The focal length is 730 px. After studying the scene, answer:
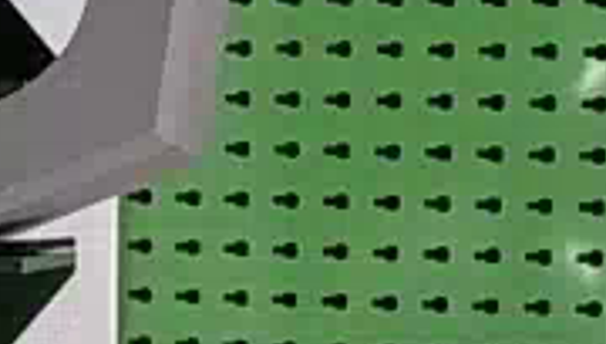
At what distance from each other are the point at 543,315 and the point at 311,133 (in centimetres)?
25.7

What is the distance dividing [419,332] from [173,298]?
223mm

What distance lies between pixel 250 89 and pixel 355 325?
22.8 centimetres

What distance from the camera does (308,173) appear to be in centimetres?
64.5

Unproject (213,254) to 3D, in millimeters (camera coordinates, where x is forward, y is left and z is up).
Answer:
(661, 78, -74)

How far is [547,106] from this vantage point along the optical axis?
632mm

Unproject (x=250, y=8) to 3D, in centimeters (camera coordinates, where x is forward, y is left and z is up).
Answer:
(64.6, 4.4, 14.3)

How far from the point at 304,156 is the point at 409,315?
167 mm

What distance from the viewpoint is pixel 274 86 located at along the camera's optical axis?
2.120 ft

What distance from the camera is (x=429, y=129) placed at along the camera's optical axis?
62.7 cm

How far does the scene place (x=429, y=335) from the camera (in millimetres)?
632

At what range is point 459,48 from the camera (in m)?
0.619

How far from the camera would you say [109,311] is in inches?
25.94

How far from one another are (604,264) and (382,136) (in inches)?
8.72

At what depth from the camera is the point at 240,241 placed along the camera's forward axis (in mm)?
665

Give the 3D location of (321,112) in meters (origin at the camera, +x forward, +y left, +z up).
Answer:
(0.640, -0.018, 0.052)

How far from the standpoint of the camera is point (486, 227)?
622 millimetres

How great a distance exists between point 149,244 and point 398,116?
0.254 m
